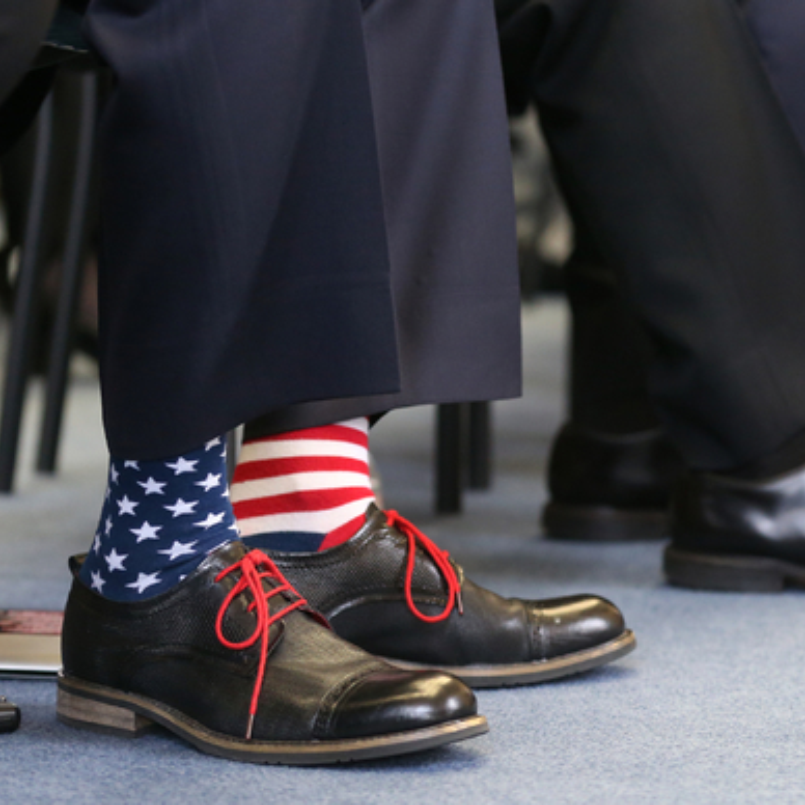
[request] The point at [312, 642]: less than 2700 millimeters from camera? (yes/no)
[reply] Yes
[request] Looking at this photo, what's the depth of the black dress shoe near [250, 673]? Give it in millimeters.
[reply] 1444 millimeters or so.
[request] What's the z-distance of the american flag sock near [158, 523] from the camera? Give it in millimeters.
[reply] Roughly 1462 millimeters.
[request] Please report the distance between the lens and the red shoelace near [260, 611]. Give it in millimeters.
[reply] That's 1452 millimeters.
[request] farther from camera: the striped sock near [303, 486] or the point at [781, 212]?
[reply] The point at [781, 212] is deeper.
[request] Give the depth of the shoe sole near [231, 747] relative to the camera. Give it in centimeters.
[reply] Maybe 143.5 centimeters.
